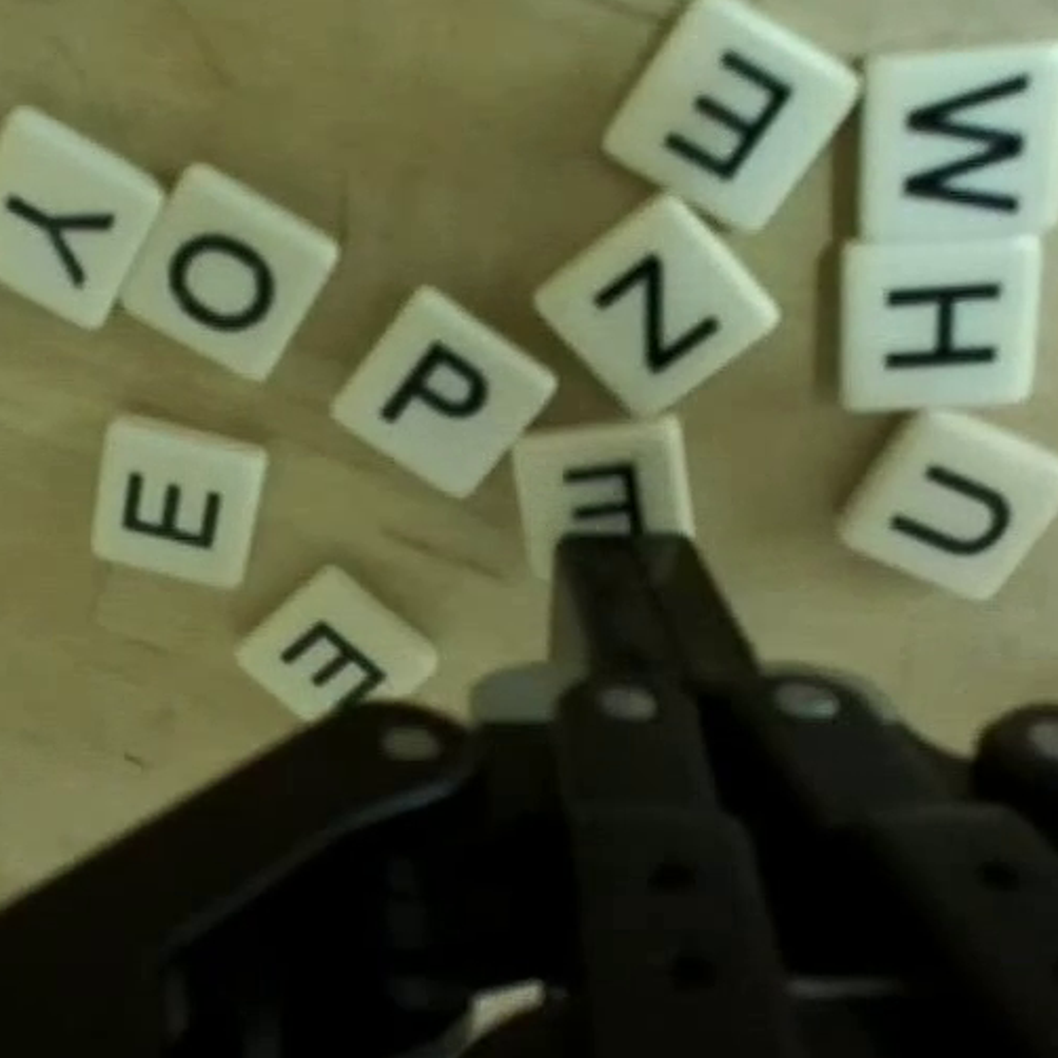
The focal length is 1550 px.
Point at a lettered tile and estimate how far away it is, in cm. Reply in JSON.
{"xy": [742, 98], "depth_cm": 15.1}
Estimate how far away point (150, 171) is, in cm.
16.7
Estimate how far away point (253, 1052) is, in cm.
10.5
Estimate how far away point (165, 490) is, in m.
0.181
